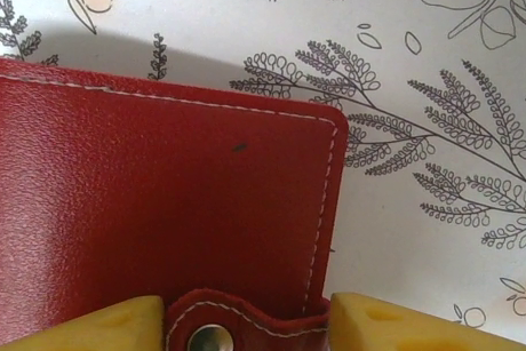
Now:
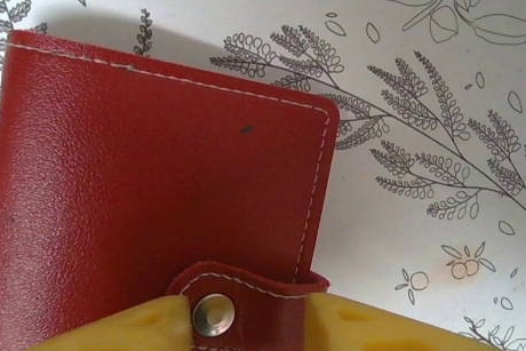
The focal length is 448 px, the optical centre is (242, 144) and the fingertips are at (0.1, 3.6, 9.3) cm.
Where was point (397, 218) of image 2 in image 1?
[447, 249]
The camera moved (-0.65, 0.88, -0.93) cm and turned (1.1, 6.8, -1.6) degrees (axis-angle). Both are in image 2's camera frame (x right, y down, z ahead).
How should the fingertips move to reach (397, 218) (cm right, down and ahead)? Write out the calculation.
In image 1: (447, 249)
Lens distortion: small
Corrected for the turn = (447, 249) rotated by (-1.1, -6.8, 1.6) degrees = (384, 258)
Disparity in y = 258 - 218 = 40 px
Pixels from centre = 258 - 144 = 114 px
Depth = (focal length * move down - pixels from centre * move ahead) / disparity = (448 * 0.88 - 114 * (-0.93)) / 40 = (394.24 - (-106.02)) / 40 = 500.26 / 40 = 12.5 cm
Right of the camera = (x - centre x) * depth / focal length = (397 - 242) * 12.5 / 448 = 4.3 cm
Down from the camera = (y - centre y) * depth / focal length = (218 - 144) * 12.5 / 448 = 2.1 cm
From the fingertips = (right, down, depth) - fingertips = (4.3, 2.1, 12.5) - (0.1, 3.6, 9.3) = (4.2, -1.5, 3.2) cm
Between the fingers? no
